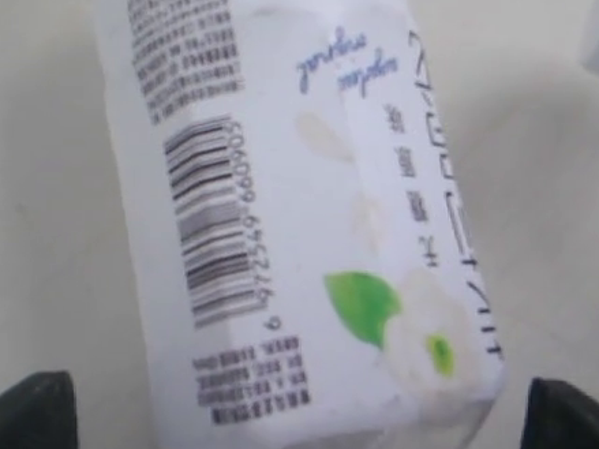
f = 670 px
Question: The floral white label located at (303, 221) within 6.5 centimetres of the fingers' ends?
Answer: Yes.

